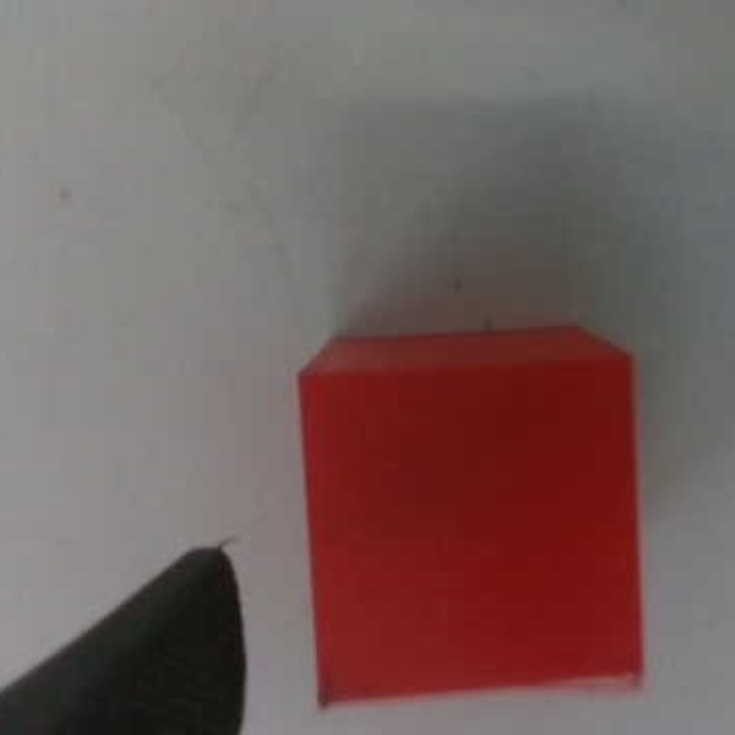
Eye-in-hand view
### How far must I translate sideways so my jaws align with the red cube at (466,513) (cm)? Round it. Number only. Count left as positive.
+1

### How far does the red cube at (466,513) lie from the point of view of this shot (cm)? Round it. Number only.
13

